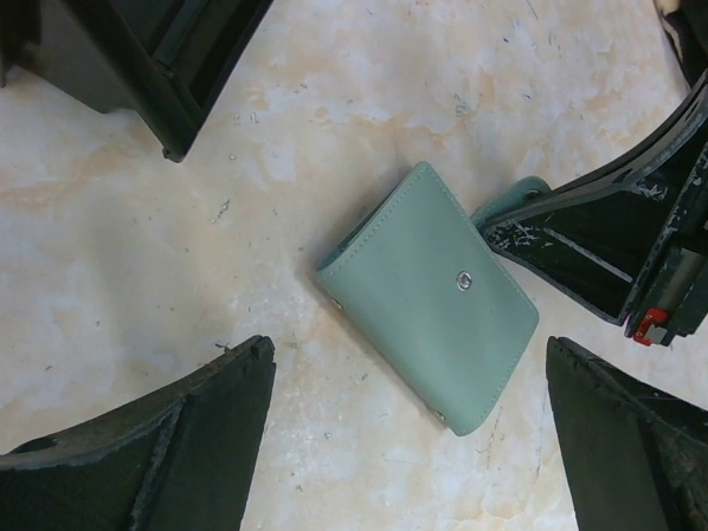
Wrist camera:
fingertips to the small sage-green bifold card holder @ <416, 280>, forward component along the gripper's axis only? I need it in cm. Return JSON.
Answer:
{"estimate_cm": 6.0}
What's the lateral misalignment of the small sage-green bifold card holder @ <416, 280> relative to the jaws? I need it in cm. Return JSON. Count right as positive.
Answer:
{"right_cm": 0.3}
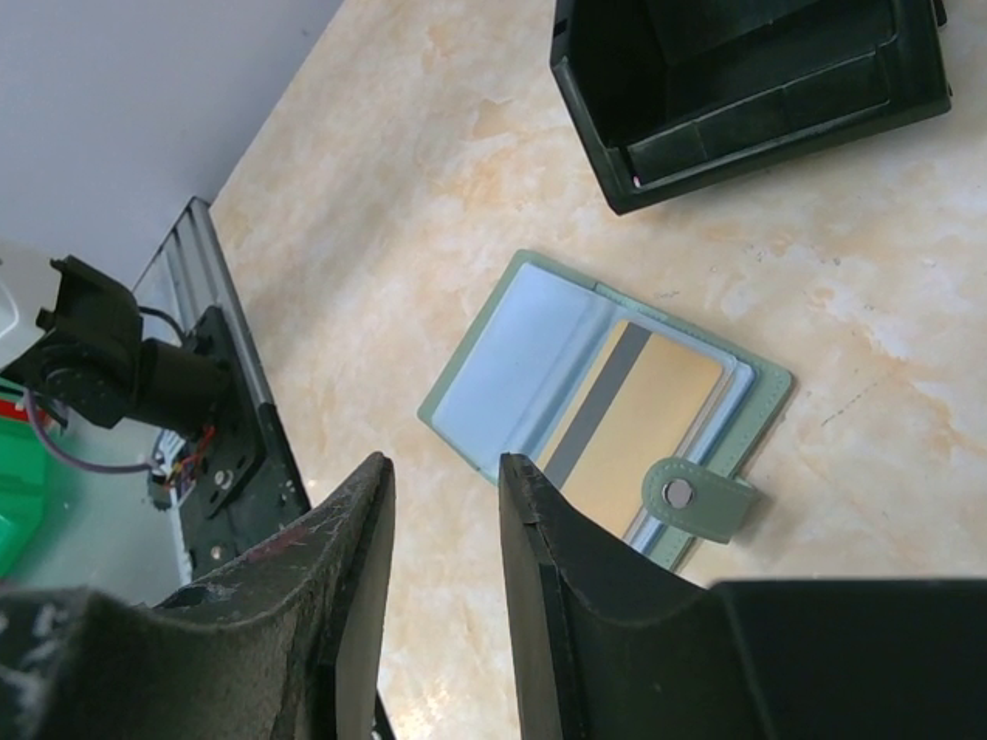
fingertips to the tan-gold credit card @ <651, 383>, forward component along the gripper's axis only? I need it in cm. Return JSON.
Answer:
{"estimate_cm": 8.6}
What's the lateral misalignment of the tan-gold credit card @ <651, 383> relative to the jaws? I need it in cm. Return JSON. Use signs: + is right.
Answer:
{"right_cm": 7.7}
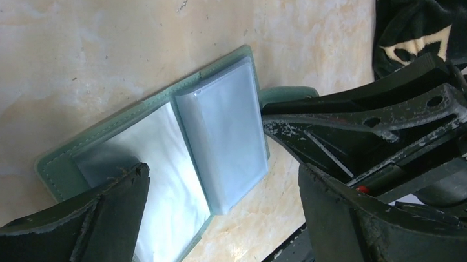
fingertips to the black blanket @ <433, 11>, forward component along the gripper's axis only? I need it in cm. Return JSON.
Answer:
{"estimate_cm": 31.4}
What's the lateral misalignment of the black blanket @ <433, 11> relative to the jaws? I need it in cm. Return JSON. Count right as positive.
Answer:
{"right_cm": 30.7}
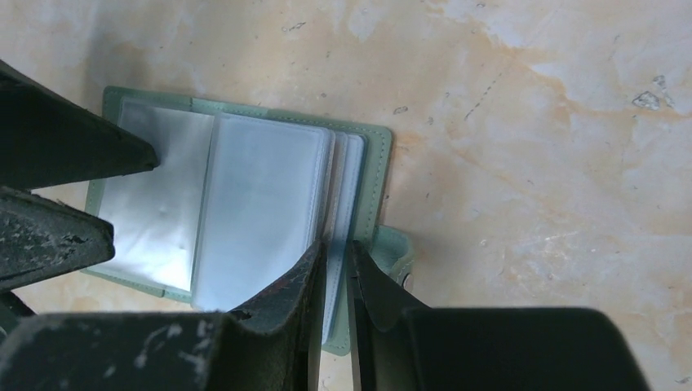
What's the lateral misalignment of the sage-green card holder @ <388, 242> relative to the jaws? I need it in cm. Return JSON. Positive means right.
Answer:
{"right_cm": 2.2}
